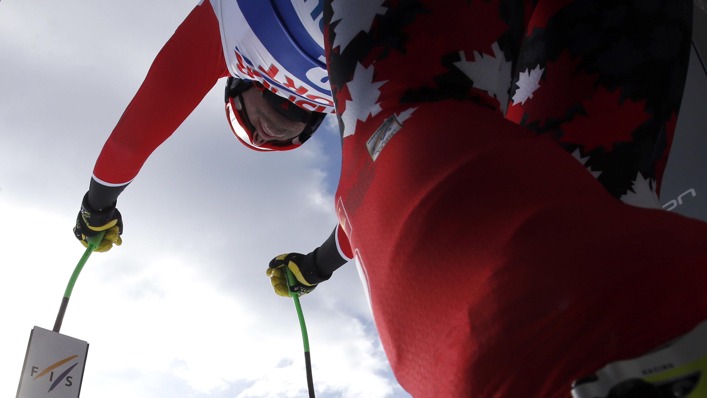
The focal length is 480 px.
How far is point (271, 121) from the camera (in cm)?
105.7
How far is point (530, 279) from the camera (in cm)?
30.1
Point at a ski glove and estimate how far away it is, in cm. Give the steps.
Position in the image: (299, 271)
Endpoints: (267, 274), (330, 275)
Span in the image = sqrt((330 - 267)**2 + (275 - 274)**2) = 63 px
Physical span ~ 19.1 cm
Distance from the camera = focal length * physical span / span in the image = 480 * 19.1 / 63 = 145.5 cm
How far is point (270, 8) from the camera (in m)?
0.775
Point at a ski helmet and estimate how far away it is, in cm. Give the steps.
Position in the image: (276, 104)
Endpoints: (225, 101), (313, 132)
Span in the image = sqrt((313 - 225)**2 + (132 - 101)**2) = 93 px
Physical span ~ 20.5 cm
Distance from the camera = focal length * physical span / span in the image = 480 * 20.5 / 93 = 105.8 cm
